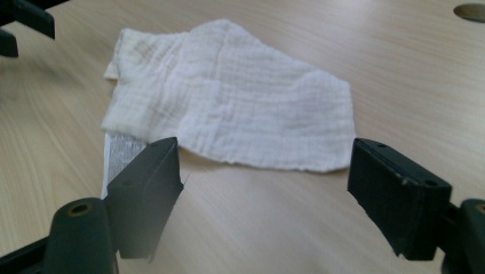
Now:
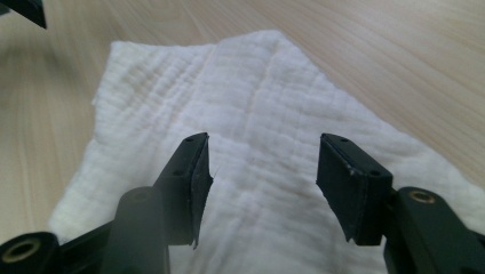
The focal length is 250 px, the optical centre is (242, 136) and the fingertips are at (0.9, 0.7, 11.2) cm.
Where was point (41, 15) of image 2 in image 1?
[52, 27]
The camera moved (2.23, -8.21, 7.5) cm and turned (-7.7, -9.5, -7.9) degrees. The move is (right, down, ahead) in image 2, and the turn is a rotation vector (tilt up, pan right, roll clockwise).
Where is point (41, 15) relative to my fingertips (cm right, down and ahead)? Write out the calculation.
Match in image 1: (52, 27)
Lens distortion: small
Corrected for the turn = (52, 27) rotated by (7.7, 9.5, 7.9) degrees = (117, -24)
Shift in x = 117 - 41 = 76 px
Pixels from centre = 117 - 242 = -125 px
Depth = (focal length * move right - pixels from centre * move ahead) / shift = (250 * 2.23 - (-125) * 7.5) / 76 = (557.5 - (-937.5)) / 76 = 1495 / 76 = 19.7 cm
Right of the camera ~ -16.0 cm
Down from the camera ~ -9.7 cm
From the fingertips = (right, down, depth) - fingertips = (-16.0, -9.7, 19.7) - (0.9, 0.7, 11.2) = (-16.9, -10.4, 8.5) cm
Is that point where the fingertips would close? no
